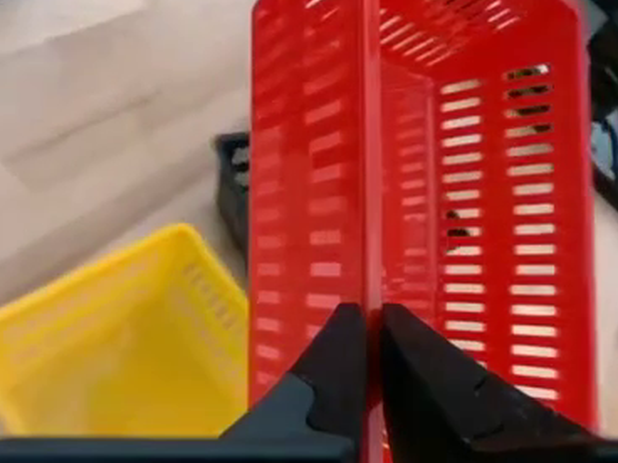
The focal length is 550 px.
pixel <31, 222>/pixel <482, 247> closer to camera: Pixel <482, 247>.
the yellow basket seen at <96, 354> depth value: 27.3 cm.
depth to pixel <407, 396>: 7.8 cm.
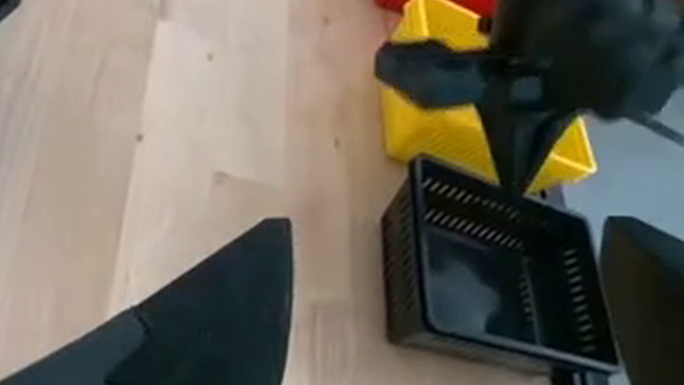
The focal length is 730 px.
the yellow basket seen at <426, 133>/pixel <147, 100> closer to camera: Pixel <147, 100>.
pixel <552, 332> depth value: 49.4 cm.
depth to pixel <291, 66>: 49.3 cm.
